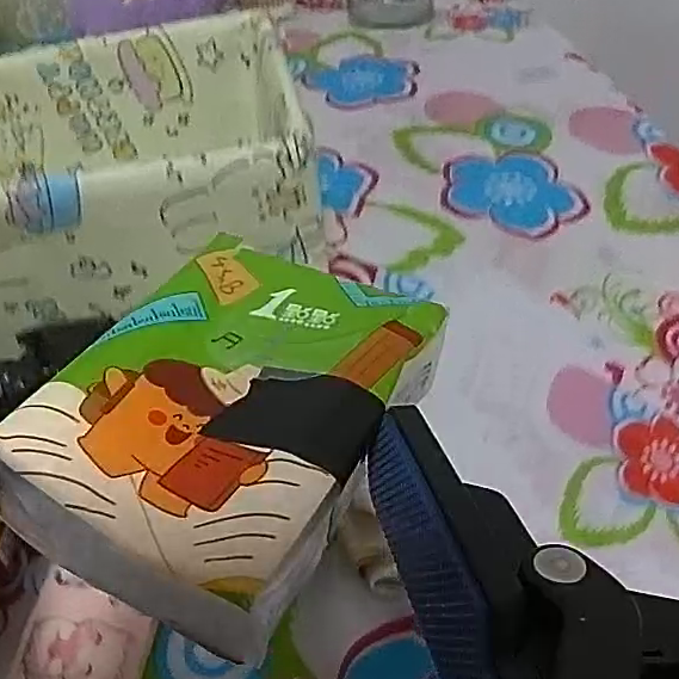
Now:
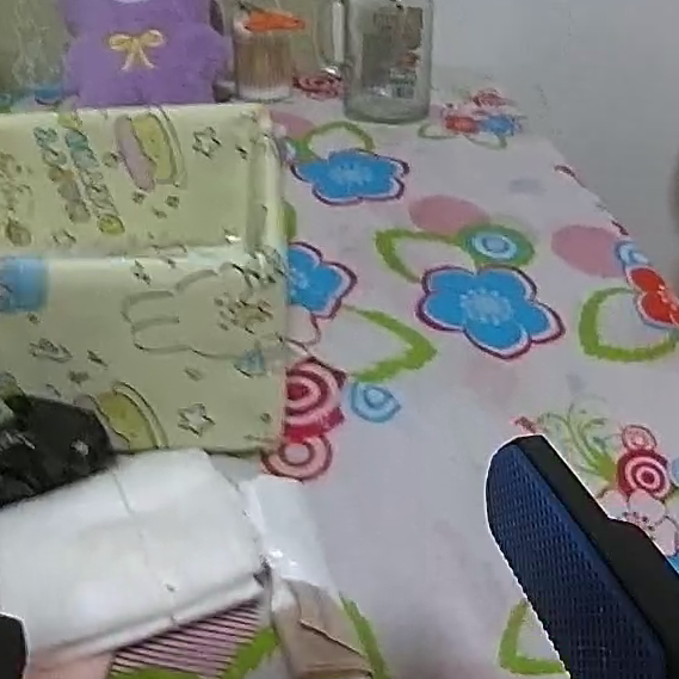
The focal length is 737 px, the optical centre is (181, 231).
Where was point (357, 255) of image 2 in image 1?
[376, 154]
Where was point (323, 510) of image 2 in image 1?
hidden
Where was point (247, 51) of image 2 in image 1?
out of view
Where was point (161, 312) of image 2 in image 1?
[198, 210]
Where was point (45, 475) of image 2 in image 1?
hidden
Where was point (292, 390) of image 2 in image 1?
hidden
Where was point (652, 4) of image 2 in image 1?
out of view
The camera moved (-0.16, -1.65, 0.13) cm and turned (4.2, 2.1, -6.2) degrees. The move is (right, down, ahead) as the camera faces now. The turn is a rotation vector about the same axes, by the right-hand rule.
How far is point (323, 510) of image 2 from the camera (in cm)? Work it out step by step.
Match in image 1: hidden, so can't triangulate
Estimated depth ≈ 27.1 cm
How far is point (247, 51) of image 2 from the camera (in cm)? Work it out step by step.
Match in image 1: out of view, so can't triangulate
Estimated depth ≈ 64.7 cm
